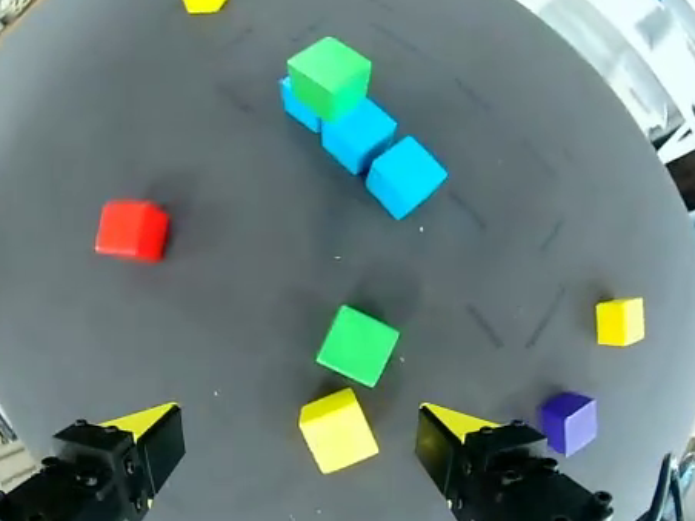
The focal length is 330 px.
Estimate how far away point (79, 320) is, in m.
0.182
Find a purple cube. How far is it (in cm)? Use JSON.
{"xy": [569, 421], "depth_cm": 13.9}
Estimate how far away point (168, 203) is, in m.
0.184
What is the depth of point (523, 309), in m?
0.174
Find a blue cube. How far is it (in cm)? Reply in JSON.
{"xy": [405, 175], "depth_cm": 15.1}
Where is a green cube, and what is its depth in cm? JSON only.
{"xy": [357, 345], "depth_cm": 14.6}
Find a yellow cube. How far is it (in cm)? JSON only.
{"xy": [334, 424], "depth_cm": 14.3}
